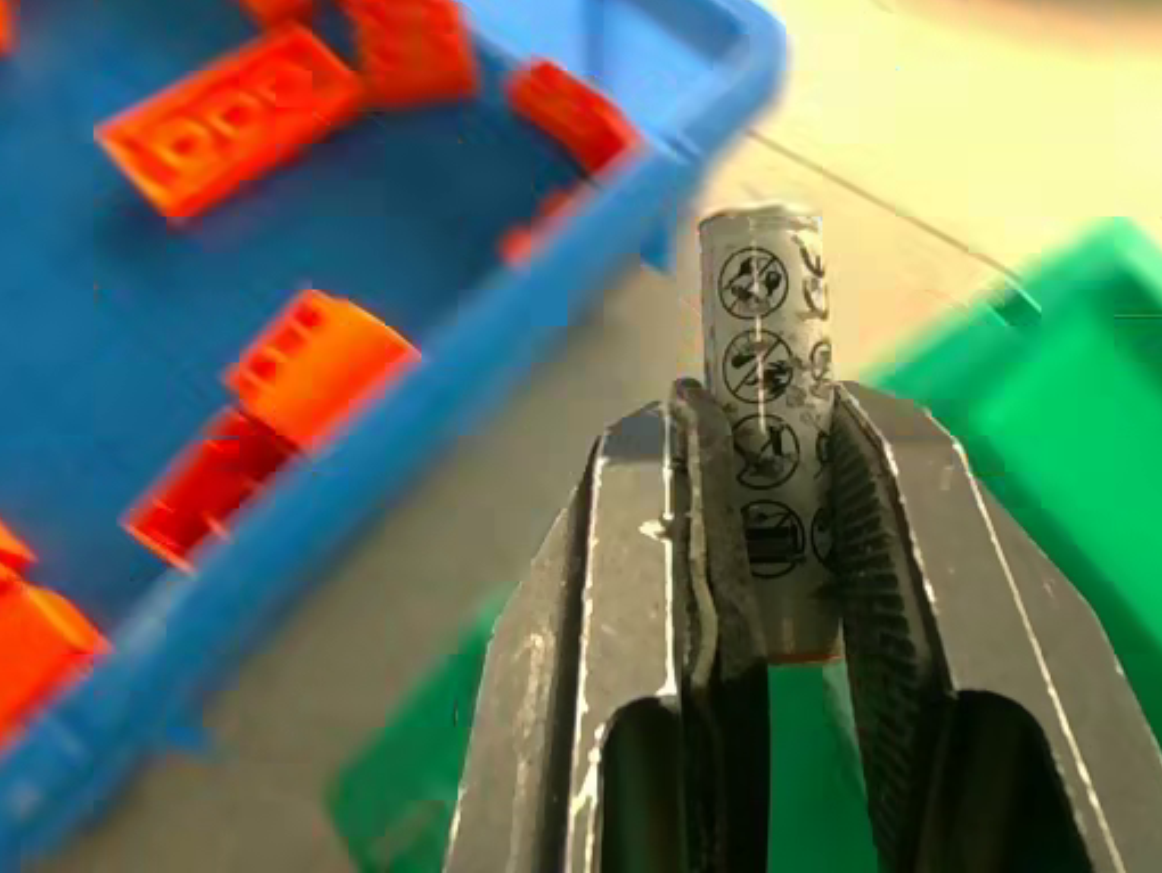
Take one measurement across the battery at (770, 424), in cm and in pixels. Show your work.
Actual size ≈ 4.5 cm
Opposite edges: (762, 206), (779, 659)
Size in the image = √((779 - 762)² + (659 - 206)²) = 453 px
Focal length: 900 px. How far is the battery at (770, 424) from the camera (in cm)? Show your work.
Depth = focal length · actual size / size in the image = 900 · 4.5 / 453 = 8.9 cm
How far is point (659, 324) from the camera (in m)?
0.22
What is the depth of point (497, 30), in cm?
25.8
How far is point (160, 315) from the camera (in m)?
0.22
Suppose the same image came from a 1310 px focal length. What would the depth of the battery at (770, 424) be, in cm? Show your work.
Depth = focal length · actual size / size in the image = 1310 · 4.5 / 453 = 13.0 cm
